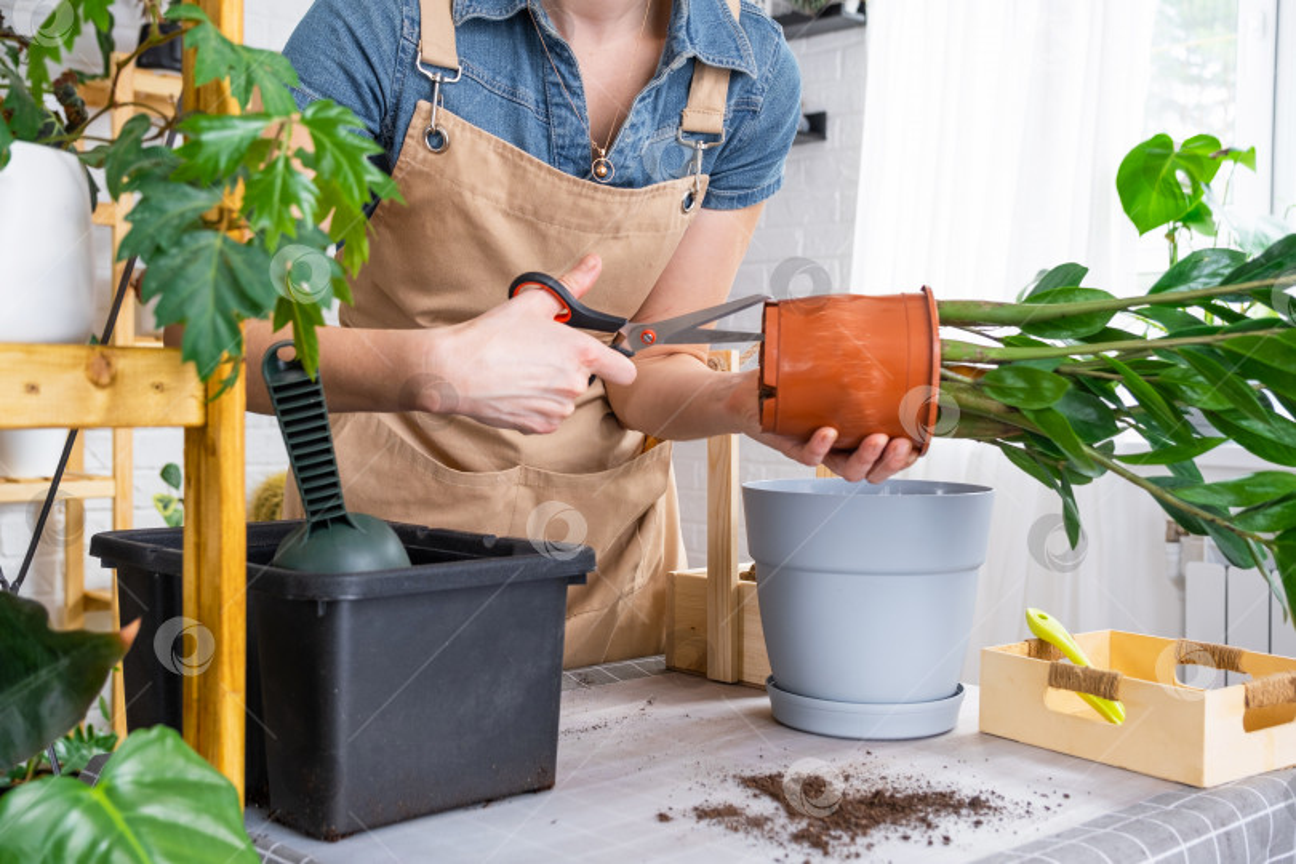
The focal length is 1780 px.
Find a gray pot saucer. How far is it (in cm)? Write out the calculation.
Position in the image: (864, 716)
Endpoints: (773, 711), (957, 720)
Span in the image = √((957 - 773)² + (720 - 711)²) = 184 px
True span ≈ 15.4 cm
Depth = focal length · true span / span in the image = 1780 · 15.4 / 184 = 149.0 cm
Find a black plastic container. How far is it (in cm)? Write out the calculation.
Position in the image: (388, 671)
Endpoints: (124, 618), (560, 690)
Span in the image = √((560 - 124)² + (690 - 618)²) = 442 px
True span ≈ 30.4 cm
Depth = focal length · true span / span in the image = 1780 · 30.4 / 442 = 122.4 cm
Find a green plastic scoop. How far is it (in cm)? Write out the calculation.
Position in the image: (322, 484)
Endpoints: (274, 344), (352, 572)
Span in the image = √((352 - 274)² + (572 - 344)²) = 241 px
True span ≈ 16.5 cm
Depth = focal length · true span / span in the image = 1780 · 16.5 / 241 = 121.9 cm
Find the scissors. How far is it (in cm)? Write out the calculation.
Position in the image: (644, 330)
Endpoints: (509, 298), (762, 336)
Span in the image = √((762 - 509)² + (336 - 298)²) = 256 px
True span ≈ 22.5 cm
Depth = focal length · true span / span in the image = 1780 · 22.5 / 256 = 156.4 cm
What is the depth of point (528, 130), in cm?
186.4
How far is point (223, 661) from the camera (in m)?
1.134
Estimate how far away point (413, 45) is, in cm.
175.8
